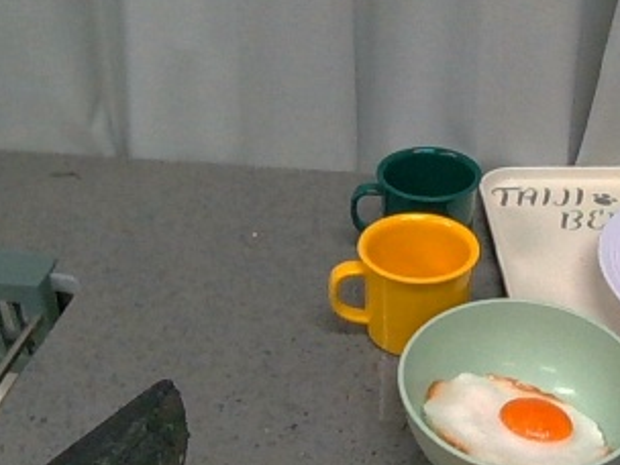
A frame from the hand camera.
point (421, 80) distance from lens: 68.8 cm
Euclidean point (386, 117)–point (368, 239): 22.1 cm
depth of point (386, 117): 71.4 cm
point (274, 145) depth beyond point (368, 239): 22.2 cm
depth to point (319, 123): 72.2 cm
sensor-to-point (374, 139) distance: 72.7 cm
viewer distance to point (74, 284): 62.3 cm
